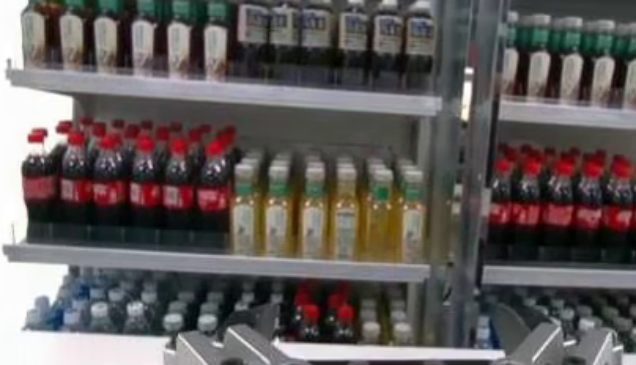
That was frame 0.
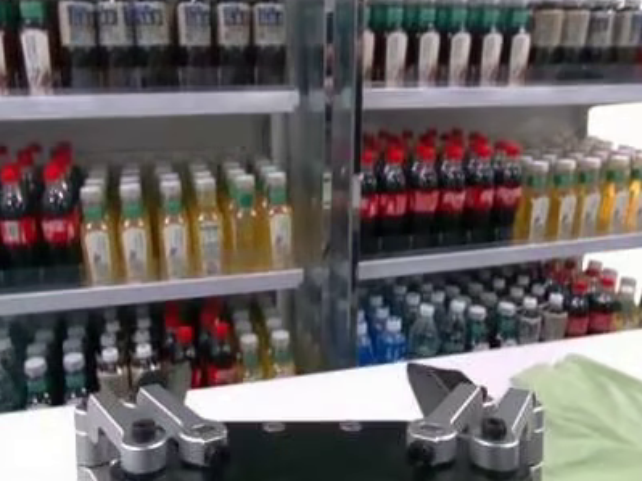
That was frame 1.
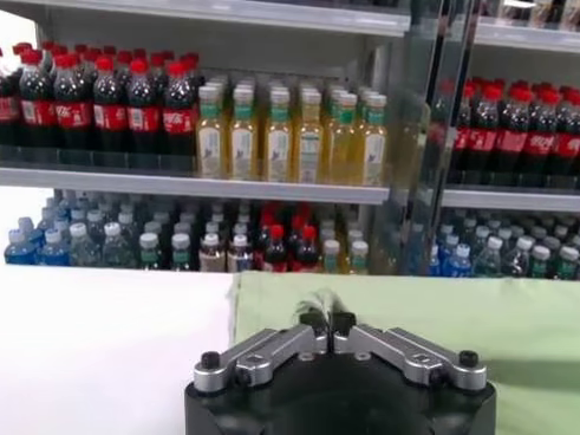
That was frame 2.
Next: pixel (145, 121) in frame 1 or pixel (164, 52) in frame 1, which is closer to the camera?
Pixel (164, 52) in frame 1.
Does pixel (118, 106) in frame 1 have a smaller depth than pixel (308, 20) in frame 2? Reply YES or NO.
NO.
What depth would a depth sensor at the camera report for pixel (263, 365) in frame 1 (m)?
About 1.168 metres.
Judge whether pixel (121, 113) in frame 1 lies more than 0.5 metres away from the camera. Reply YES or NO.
YES.
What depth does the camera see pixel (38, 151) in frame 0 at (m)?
About 1.117 metres.
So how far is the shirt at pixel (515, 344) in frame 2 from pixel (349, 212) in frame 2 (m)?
About 0.838 metres.
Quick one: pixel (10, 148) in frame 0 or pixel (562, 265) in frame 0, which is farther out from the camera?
Pixel (10, 148) in frame 0.
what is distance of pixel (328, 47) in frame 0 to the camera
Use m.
About 1.096 metres.
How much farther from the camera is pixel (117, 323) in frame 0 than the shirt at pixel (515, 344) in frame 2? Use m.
0.863 metres.
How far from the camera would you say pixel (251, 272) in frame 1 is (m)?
About 1.088 metres.
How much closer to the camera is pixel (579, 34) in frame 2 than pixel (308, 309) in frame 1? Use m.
0.290 metres.
